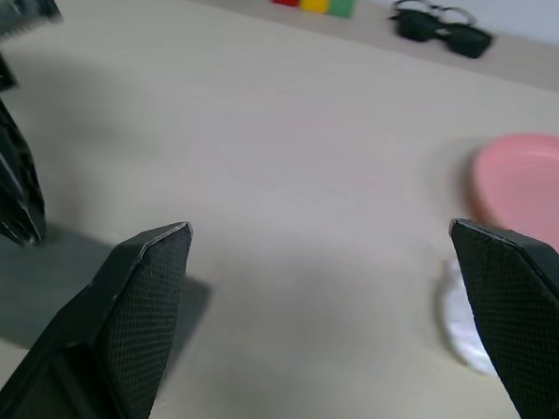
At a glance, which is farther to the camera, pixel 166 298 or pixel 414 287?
pixel 414 287

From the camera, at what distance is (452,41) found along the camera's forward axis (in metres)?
0.55

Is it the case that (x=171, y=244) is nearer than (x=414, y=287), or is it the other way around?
(x=171, y=244)

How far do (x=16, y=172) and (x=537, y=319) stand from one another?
0.18 metres

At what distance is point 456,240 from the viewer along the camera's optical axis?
0.320 ft

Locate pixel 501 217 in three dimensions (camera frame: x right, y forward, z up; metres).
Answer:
(0.171, 0.283, -0.007)

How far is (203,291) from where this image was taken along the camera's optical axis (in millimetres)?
222

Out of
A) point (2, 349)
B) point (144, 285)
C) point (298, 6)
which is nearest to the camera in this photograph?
point (144, 285)

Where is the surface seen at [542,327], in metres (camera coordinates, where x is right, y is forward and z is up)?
(0.046, 0.064, -0.021)

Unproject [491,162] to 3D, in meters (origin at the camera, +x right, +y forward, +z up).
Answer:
(0.186, 0.324, 0.041)

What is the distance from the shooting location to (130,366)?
0.213 ft

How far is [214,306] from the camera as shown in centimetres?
21.4

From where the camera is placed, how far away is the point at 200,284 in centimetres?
22.6

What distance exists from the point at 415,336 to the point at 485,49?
1.660 ft

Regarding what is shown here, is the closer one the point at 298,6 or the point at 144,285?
the point at 144,285

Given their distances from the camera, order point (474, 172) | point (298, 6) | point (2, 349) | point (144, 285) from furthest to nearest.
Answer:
point (298, 6) → point (474, 172) → point (2, 349) → point (144, 285)

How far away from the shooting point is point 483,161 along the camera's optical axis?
321 mm

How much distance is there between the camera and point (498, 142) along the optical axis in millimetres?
344

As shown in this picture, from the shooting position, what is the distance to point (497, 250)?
3.07 inches

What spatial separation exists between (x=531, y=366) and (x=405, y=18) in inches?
23.62

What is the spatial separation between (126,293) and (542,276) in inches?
2.91

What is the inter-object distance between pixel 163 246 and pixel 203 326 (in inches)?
5.22
